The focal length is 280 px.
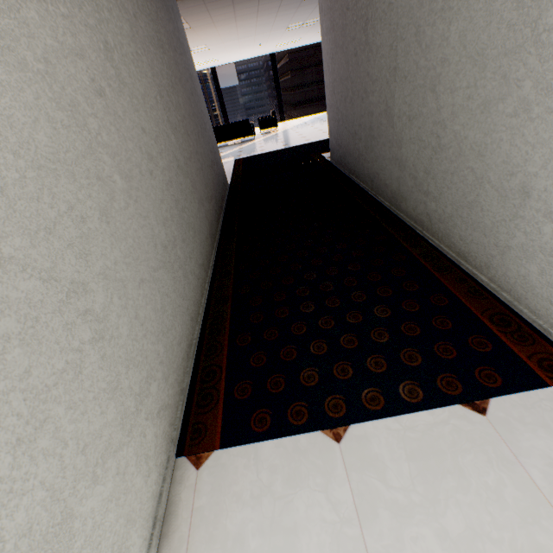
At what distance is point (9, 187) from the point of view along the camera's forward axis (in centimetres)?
89

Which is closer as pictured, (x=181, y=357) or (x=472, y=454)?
(x=472, y=454)

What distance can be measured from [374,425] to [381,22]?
3.70m

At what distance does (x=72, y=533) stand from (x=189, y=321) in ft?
4.54

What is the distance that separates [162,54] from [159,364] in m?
3.24

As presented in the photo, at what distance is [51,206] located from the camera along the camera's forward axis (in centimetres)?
104

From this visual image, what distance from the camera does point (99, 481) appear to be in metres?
1.00

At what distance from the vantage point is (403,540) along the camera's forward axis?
1093mm

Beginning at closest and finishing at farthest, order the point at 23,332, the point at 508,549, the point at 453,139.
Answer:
the point at 23,332
the point at 508,549
the point at 453,139

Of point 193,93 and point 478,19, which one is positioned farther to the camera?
point 193,93

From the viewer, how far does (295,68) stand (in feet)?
195

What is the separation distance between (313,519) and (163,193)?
7.36ft

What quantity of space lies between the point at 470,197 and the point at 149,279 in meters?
2.36

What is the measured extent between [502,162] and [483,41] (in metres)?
0.75

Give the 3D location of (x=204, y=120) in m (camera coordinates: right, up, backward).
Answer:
(-1.23, 2.65, -4.70)

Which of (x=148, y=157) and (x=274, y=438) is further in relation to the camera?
(x=148, y=157)

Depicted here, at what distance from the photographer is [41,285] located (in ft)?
3.05

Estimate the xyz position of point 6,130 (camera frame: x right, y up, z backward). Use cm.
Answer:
(-90, 49, -92)

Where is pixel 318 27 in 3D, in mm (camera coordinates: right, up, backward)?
(1448, 8614, -9555)

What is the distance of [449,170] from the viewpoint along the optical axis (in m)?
2.27

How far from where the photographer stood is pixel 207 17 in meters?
5.70

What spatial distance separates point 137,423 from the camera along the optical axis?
1.28m

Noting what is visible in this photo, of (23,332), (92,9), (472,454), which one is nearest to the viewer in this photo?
(23,332)
